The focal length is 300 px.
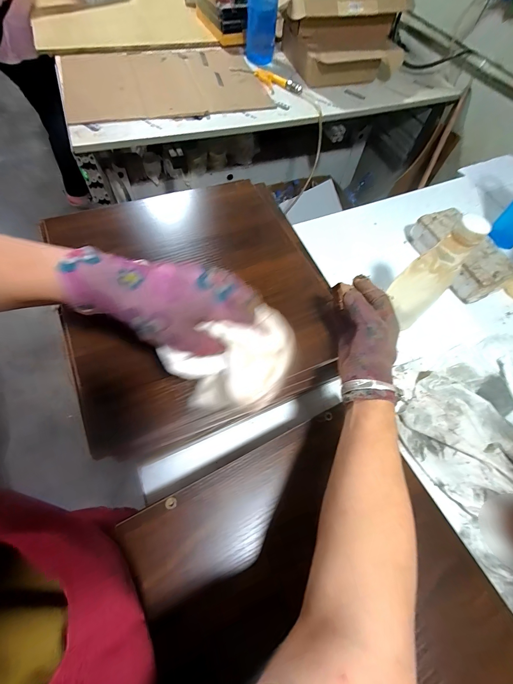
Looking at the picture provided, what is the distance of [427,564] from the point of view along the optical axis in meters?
0.332

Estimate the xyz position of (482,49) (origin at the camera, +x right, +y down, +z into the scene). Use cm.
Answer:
(76.8, -99.4, 101.4)

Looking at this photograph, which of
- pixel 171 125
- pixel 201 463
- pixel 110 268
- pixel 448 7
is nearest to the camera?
pixel 110 268

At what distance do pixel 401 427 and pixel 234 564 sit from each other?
0.318 m

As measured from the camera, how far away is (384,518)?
22.7 cm

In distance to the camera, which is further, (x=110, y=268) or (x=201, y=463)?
(x=201, y=463)

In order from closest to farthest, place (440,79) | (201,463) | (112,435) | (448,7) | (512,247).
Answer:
(112,435) < (201,463) < (512,247) < (448,7) < (440,79)

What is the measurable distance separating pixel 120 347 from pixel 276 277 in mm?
234

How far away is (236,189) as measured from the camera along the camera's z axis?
1.713 ft

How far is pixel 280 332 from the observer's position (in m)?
0.299

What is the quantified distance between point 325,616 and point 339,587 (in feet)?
0.060

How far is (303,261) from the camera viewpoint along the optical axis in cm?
45.8

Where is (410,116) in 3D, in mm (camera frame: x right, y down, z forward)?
(661, -965, 1277)

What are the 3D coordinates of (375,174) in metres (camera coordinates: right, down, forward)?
(0.658, -0.927, 1.648)

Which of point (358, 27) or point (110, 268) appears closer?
point (110, 268)

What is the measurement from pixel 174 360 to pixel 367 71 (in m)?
1.355

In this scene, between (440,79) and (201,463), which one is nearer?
(201,463)

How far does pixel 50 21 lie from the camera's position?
120.5cm

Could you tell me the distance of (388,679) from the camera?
0.161m

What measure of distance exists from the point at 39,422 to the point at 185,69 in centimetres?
158.0

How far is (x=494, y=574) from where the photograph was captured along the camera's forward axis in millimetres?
391

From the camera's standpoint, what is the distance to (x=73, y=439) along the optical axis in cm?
128.6

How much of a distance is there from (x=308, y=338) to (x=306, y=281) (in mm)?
94
